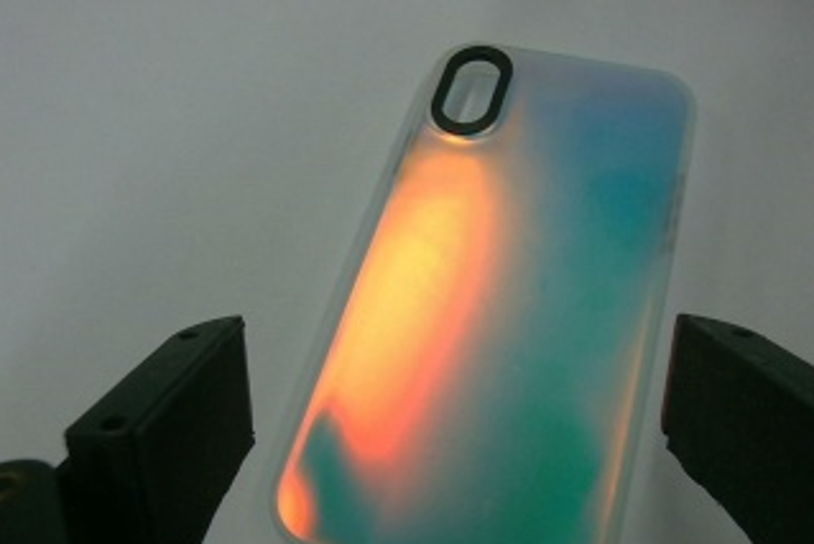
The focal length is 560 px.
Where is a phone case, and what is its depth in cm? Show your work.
Pixel: (452, 478)
Opposite edges: (349, 299), (649, 357)
Size in the image = sqrt((649 - 349)^2 + (357 - 299)^2) = 306 px
Physical size ≈ 7.9 cm
Depth = focal length * physical size / size in the image = 560 * 7.9 / 306 = 14.5 cm
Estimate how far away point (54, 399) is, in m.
0.148
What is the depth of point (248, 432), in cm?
9.7
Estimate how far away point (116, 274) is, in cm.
16.0
